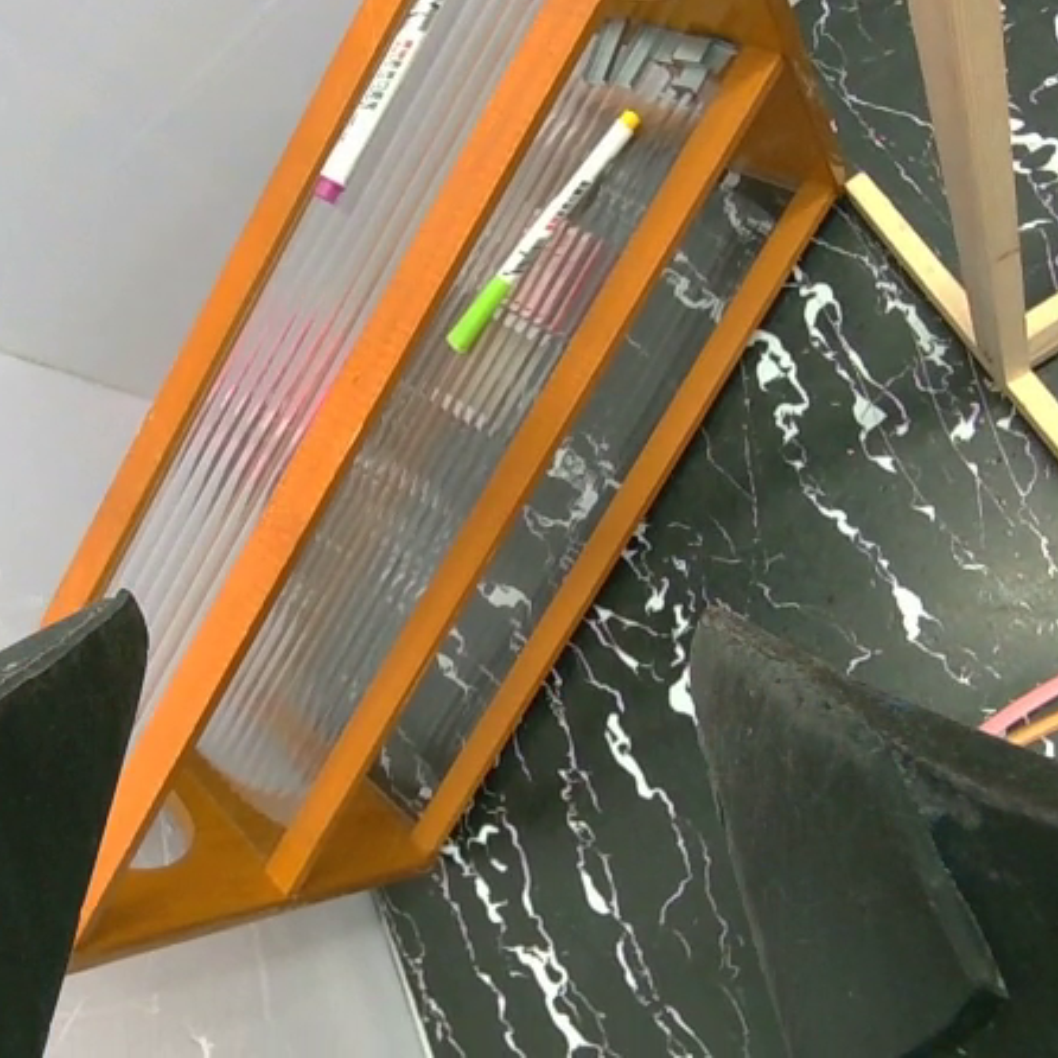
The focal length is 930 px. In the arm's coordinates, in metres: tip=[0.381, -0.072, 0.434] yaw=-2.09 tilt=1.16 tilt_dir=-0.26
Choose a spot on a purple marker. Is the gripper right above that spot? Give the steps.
Purple marker: at (368, 115)
Spot straight below the gripper: (823, 677)
Offset right in the image ~ -0.100 m
Offset up in the image ~ 0.203 m
Image right, in the arm's axes = (cos(yaw), sin(yaw)) = (cos(-2.09), sin(-2.09)) = (-0.496, -0.868)
Image up, in the arm's axes = (-sin(yaw), cos(yaw)) = (0.868, -0.496)
Move = offset right * image right + offset up * image up = -0.100 * (-0.496, -0.868) + 0.203 * (0.868, -0.496) = (0.226, -0.014) m
Goal = tip + move = (0.381, -0.072) + (0.226, -0.014) = (0.607, -0.086) m
Distance to move = sqrt(0.226**2 + (-0.014)**2) = 0.226 m
Lined up (within 0.02 m)? 0.226 >= 0.02, so no
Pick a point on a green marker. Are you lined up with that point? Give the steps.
Green marker: at (489, 300)
Spot straight below the gripper: (823, 677)
Offset right in the image ~ -0.118 m
Offset up in the image ~ 0.184 m
Image right, in the arm's axes = (cos(yaw), sin(yaw)) = (cos(-2.09), sin(-2.09)) = (-0.496, -0.868)
Image up, in the arm's axes = (-sin(yaw), cos(yaw)) = (0.868, -0.496)
Move = offset right * image right + offset up * image up = -0.118 * (-0.496, -0.868) + 0.184 * (0.868, -0.496) = (0.218, 0.011) m
Goal = tip + move = (0.381, -0.072) + (0.218, 0.011) = (0.599, -0.061) m
Distance to move = sqrt(0.218**2 + 0.011**2) = 0.218 m
Lined up (within 0.02 m)? 0.218 >= 0.02, so no
